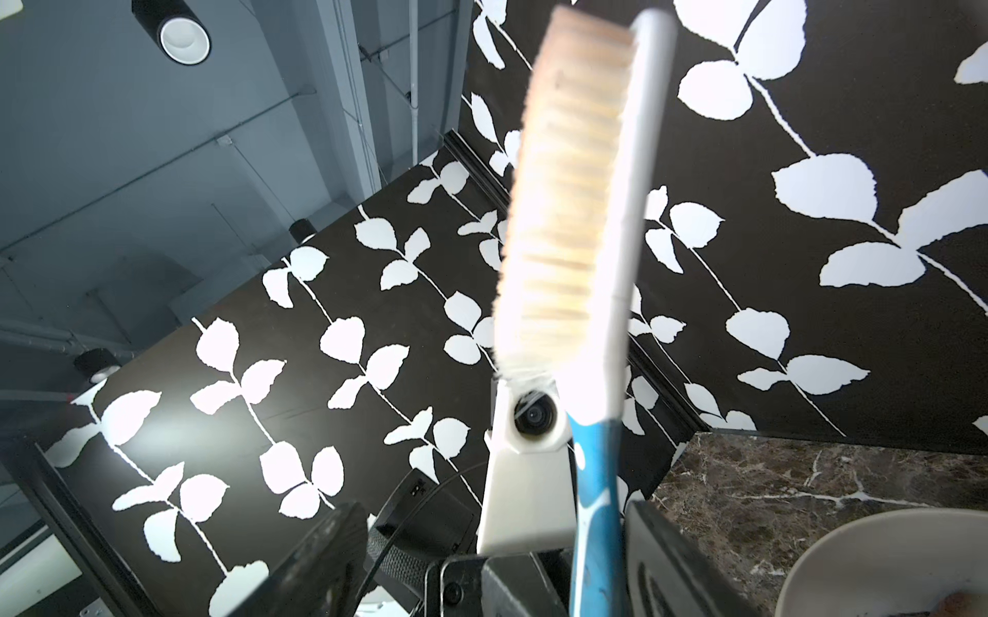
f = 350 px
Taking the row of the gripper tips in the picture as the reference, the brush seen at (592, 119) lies above it.
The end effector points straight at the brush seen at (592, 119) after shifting 0.025 m right and 0.091 m up.
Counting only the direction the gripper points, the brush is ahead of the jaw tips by 0.039 m.
